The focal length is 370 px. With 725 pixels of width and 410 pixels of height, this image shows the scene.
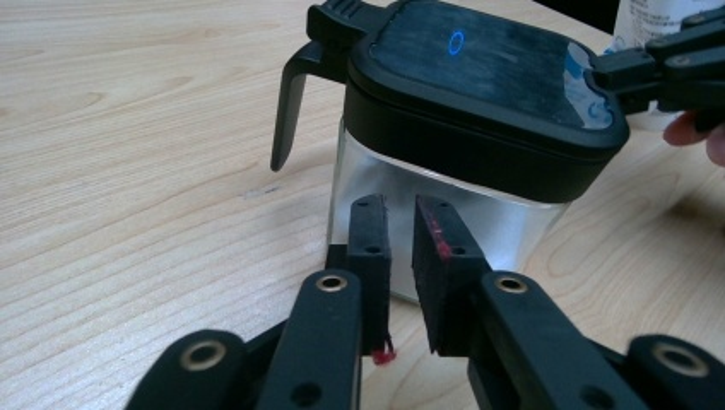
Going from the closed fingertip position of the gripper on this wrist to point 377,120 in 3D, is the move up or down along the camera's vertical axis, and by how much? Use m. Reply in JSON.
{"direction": "up", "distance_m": 0.029}

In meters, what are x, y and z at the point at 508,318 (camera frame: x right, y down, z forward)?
(0.024, 0.019, 0.061)

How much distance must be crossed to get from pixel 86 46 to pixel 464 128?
27.1 cm

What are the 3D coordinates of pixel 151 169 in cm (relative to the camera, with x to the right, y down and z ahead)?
(-10.1, -1.7, 17.6)

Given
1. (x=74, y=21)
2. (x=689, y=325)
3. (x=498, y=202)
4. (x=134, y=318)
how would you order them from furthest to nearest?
1. (x=74, y=21)
2. (x=689, y=325)
3. (x=134, y=318)
4. (x=498, y=202)

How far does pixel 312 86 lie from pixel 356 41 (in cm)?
14.9

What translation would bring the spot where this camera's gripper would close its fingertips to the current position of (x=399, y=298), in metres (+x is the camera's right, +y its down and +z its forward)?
(0.005, 0.029, 0.030)

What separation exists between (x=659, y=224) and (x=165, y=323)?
24.9cm

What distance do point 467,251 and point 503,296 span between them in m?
0.011

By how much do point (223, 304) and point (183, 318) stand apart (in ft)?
0.044

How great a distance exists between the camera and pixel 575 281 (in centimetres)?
16.8

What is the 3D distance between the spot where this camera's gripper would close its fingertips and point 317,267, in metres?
0.052

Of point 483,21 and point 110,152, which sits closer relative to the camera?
point 483,21

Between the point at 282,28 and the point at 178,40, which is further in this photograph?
the point at 282,28

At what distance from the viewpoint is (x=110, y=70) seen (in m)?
0.228

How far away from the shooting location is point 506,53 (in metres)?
0.113

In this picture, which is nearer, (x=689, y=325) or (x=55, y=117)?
(x=689, y=325)

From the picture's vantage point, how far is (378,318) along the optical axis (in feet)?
0.248

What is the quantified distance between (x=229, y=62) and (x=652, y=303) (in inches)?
11.04

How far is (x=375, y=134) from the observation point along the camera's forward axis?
0.325 ft

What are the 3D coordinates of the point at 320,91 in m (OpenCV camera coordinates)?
(-0.028, -0.076, 0.248)

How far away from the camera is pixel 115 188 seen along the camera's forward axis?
0.165m

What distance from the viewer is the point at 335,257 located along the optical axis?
8.5 cm

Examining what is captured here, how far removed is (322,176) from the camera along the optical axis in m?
0.191

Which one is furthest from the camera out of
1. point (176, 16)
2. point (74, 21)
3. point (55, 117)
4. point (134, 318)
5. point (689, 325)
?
point (176, 16)

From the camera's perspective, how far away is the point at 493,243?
0.097 meters

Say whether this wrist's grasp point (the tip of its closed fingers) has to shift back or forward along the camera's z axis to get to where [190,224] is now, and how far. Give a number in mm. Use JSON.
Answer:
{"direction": "forward", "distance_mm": 45}
